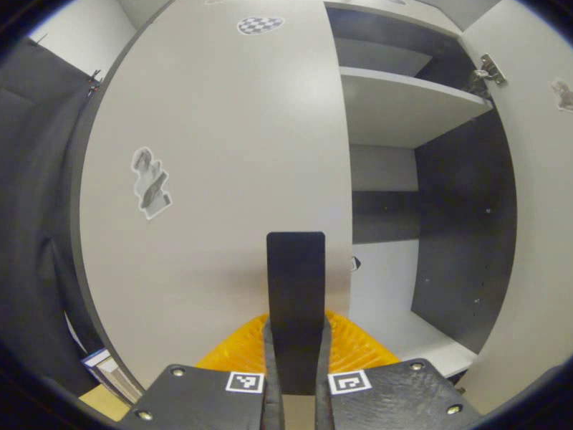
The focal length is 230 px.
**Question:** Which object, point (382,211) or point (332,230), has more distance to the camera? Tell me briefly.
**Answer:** Point (382,211).

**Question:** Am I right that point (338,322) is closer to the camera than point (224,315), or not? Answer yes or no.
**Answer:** Yes.

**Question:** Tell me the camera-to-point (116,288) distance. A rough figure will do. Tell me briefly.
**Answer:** Its depth is about 160 millimeters.

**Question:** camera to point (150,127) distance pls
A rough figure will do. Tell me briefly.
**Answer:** I'd estimate 164 millimeters.

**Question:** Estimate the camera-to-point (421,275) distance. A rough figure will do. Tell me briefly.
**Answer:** About 435 millimeters.

